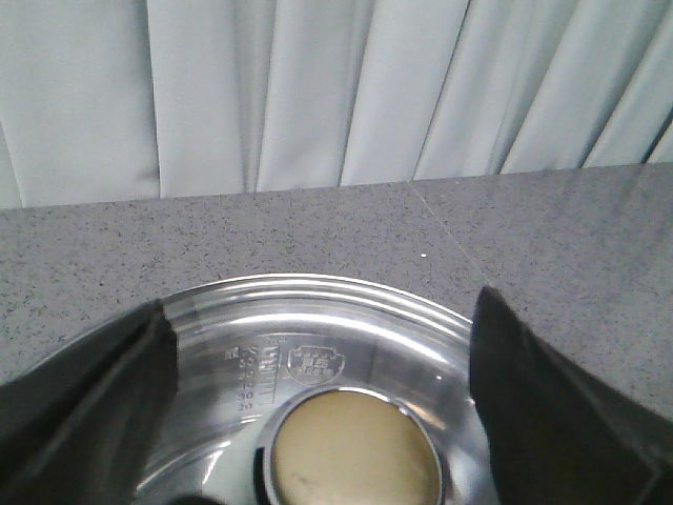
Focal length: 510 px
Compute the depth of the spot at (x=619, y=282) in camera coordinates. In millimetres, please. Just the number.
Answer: 509
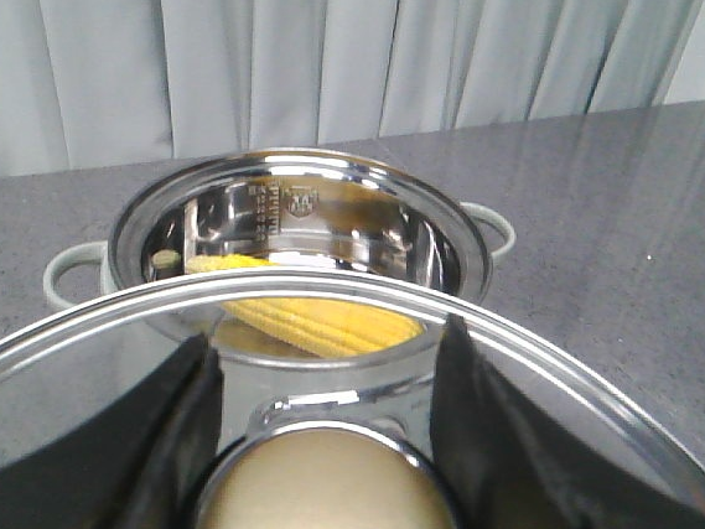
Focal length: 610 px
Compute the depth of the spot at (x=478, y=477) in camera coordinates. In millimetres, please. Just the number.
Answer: 102
